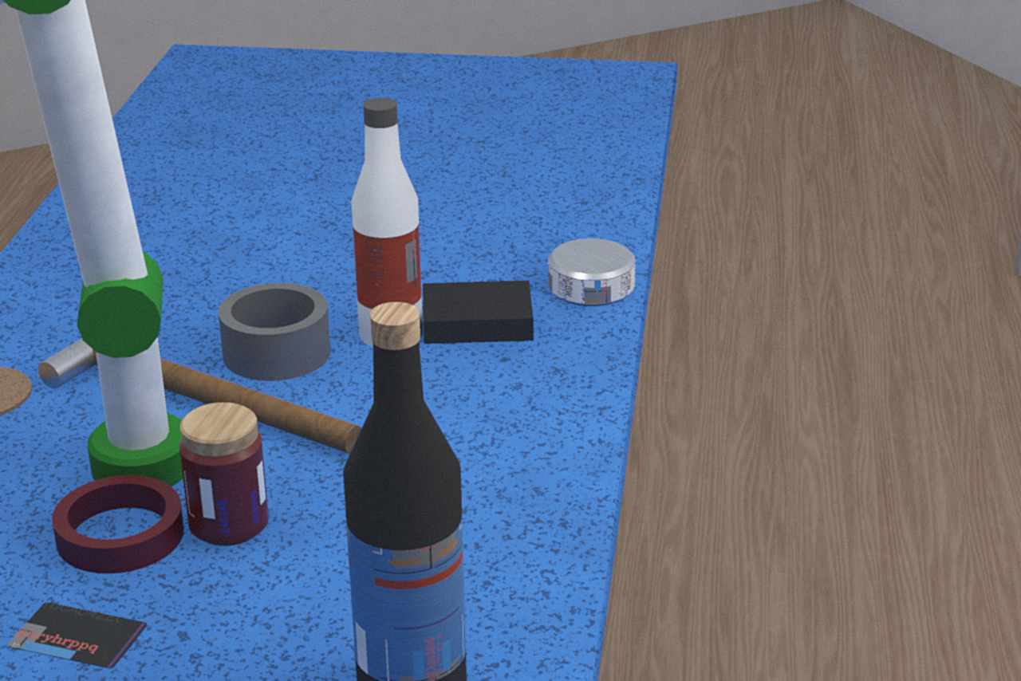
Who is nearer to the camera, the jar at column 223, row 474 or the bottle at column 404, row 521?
bottle
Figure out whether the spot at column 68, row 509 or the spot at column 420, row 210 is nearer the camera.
spot at column 68, row 509
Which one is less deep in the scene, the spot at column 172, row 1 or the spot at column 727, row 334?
spot at column 727, row 334
